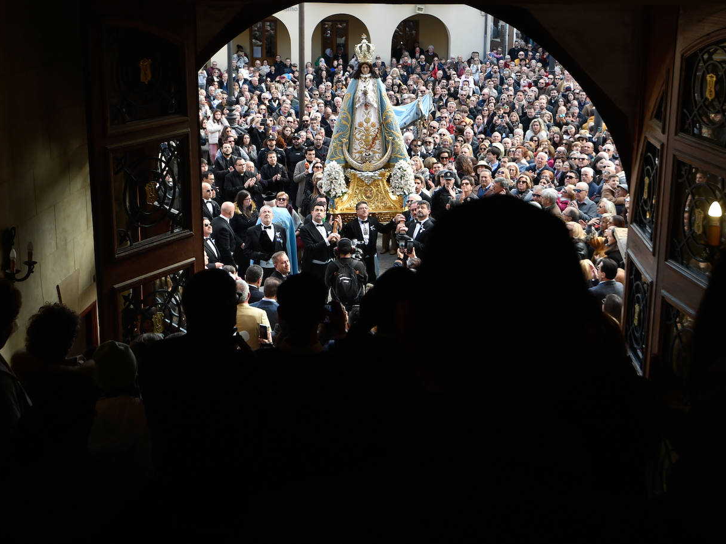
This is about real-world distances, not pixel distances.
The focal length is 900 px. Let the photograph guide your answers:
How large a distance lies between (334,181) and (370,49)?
6.81ft

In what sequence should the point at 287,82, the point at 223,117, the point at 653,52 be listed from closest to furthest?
1. the point at 653,52
2. the point at 223,117
3. the point at 287,82

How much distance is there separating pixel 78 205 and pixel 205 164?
804cm

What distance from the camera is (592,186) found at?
39.5 ft

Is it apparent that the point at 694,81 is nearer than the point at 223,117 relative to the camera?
Yes

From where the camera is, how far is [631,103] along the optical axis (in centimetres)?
599

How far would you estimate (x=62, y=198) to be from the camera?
5967 millimetres

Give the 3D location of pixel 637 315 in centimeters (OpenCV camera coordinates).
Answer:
(176, 28, 579)

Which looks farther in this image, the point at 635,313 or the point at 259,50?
the point at 259,50

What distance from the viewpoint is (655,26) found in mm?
5637

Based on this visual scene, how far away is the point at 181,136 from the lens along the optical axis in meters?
5.55

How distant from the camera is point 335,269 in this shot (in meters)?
9.06

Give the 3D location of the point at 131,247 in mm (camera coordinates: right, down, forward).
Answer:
(-1377, -147, 5317)

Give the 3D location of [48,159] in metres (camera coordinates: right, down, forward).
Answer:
(-2.00, -0.71, 5.67)

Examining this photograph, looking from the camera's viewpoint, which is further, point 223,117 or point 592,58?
point 223,117

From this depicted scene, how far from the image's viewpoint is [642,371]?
5.51m

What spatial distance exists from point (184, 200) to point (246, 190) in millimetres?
7396

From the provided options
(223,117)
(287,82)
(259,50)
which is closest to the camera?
(223,117)

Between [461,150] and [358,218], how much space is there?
12.0 ft

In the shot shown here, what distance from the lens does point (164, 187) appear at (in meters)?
5.63

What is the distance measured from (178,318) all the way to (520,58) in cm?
2531

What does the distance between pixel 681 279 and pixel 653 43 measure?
5.65ft

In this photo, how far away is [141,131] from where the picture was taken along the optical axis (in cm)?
519
